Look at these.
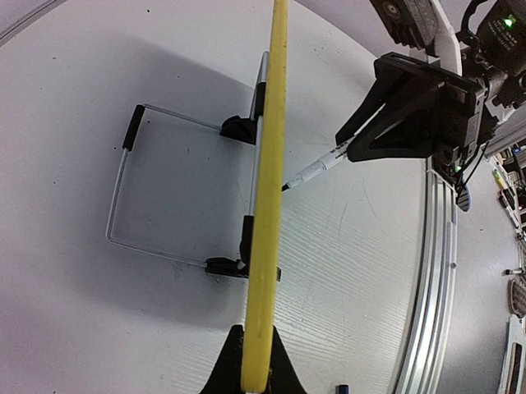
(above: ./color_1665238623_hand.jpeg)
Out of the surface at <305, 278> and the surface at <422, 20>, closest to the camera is the surface at <422, 20>.
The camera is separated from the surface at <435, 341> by 32.2 cm.
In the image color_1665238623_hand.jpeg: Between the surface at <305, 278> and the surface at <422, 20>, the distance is 26.6 cm.
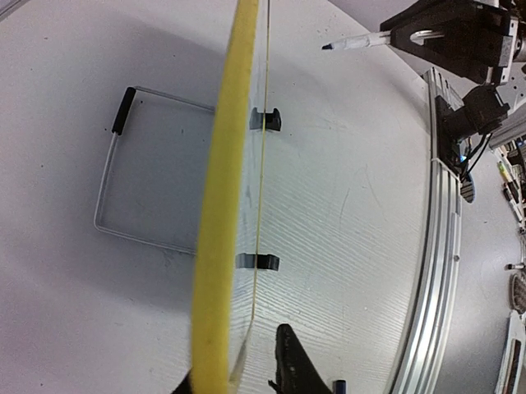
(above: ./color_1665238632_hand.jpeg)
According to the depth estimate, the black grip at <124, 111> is 25.3 cm from the camera.
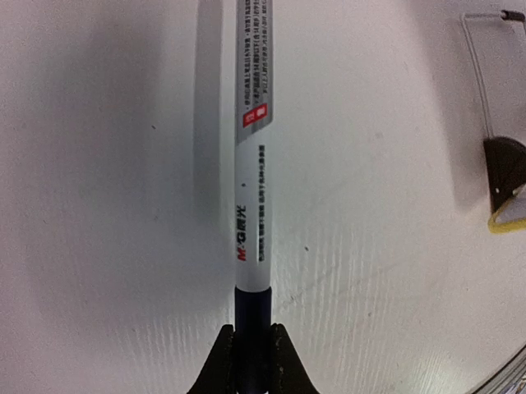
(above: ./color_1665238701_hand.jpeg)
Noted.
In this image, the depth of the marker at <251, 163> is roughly 6.9 cm.
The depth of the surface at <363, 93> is 13.2 cm.
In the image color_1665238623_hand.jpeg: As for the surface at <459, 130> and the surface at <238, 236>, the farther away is the surface at <238, 236>.
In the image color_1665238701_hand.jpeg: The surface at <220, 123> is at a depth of 11.7 cm.
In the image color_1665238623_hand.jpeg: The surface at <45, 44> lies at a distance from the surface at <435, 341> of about 70.6 cm.
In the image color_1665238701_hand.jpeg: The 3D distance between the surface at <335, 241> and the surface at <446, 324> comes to 14.4 cm.
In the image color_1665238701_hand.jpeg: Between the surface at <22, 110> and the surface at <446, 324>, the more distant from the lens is the surface at <446, 324>.
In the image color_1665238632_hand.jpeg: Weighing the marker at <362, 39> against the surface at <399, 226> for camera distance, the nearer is the marker at <362, 39>.
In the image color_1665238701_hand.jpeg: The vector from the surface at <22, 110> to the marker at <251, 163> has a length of 11.3 cm.
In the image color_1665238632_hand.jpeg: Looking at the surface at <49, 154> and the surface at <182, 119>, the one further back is the surface at <182, 119>.
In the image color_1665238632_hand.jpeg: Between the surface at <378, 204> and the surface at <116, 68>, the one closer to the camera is the surface at <116, 68>.
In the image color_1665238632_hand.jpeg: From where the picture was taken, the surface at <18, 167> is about 20.0 cm away.
